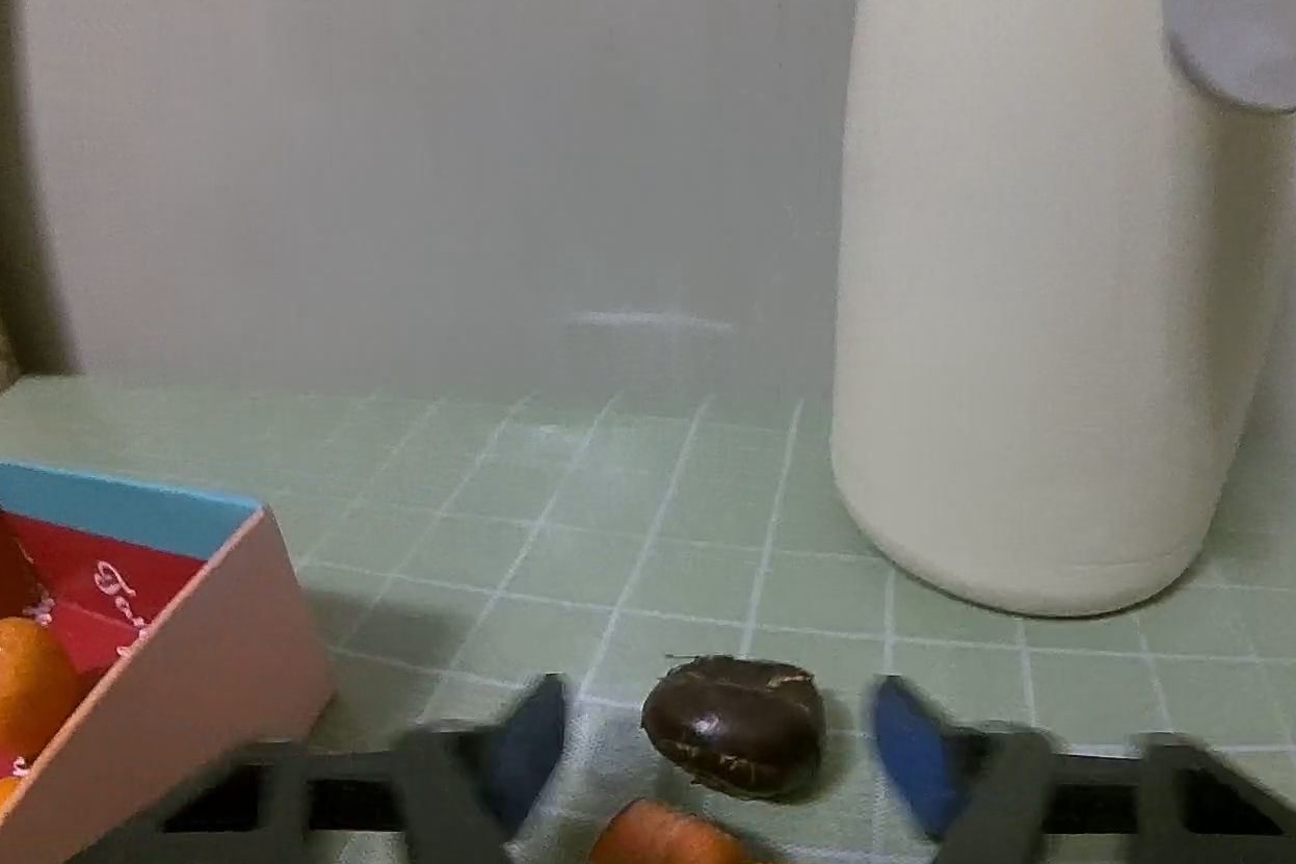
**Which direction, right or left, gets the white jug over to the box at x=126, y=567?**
left

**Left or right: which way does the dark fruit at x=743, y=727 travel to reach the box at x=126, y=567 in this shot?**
left

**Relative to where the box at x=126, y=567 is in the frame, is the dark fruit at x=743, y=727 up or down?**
down

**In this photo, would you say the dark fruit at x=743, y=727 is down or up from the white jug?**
down

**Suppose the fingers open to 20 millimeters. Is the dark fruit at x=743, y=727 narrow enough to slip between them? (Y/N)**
N

